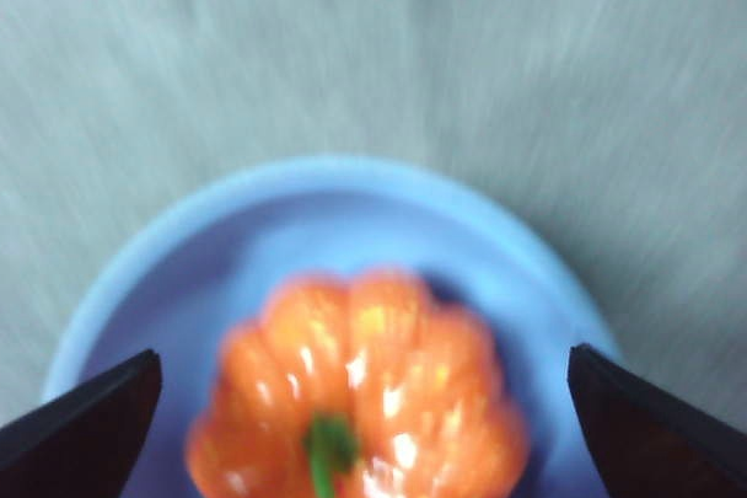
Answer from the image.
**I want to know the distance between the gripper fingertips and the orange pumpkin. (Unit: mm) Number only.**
10

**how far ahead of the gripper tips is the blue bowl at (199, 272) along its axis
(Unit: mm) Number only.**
32

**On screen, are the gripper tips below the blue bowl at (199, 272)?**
yes

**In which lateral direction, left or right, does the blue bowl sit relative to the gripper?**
left

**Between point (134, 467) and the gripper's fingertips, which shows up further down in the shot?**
point (134, 467)

